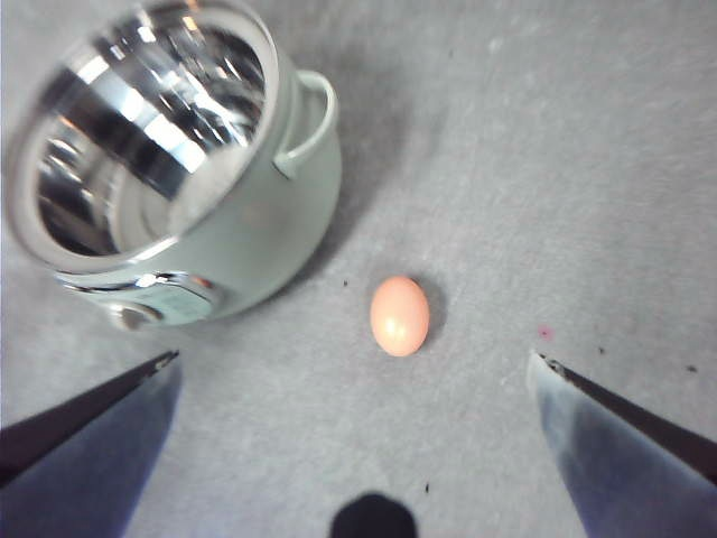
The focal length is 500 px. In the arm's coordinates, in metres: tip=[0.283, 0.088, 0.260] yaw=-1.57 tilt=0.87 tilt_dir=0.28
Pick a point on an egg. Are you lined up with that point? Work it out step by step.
Egg: pixel (401, 315)
Where the gripper would land if lowered straight down: (471, 457)
Error right in the image ≈ -0.036 m
Error up in the image ≈ 0.089 m
Image right, in the arm's axes = (cos(yaw), sin(yaw)) = (cos(-1.57), sin(-1.57)) = (0.001, -1.000)
Image up, in the arm's axes = (-sin(yaw), cos(yaw)) = (1.000, 0.001)
Move = error right * image right + error up * image up = -0.036 * (0.001, -1.000) + 0.089 * (1.000, 0.001) = (0.089, 0.036) m
New position = tip + move = (0.283, 0.088) + (0.089, 0.036) = (0.372, 0.124) m
Distance to move = sqrt(0.089^2 + 0.036^2) = 0.096 m
Lined up (within 0.02 m)? 0.096 >= 0.02, so no
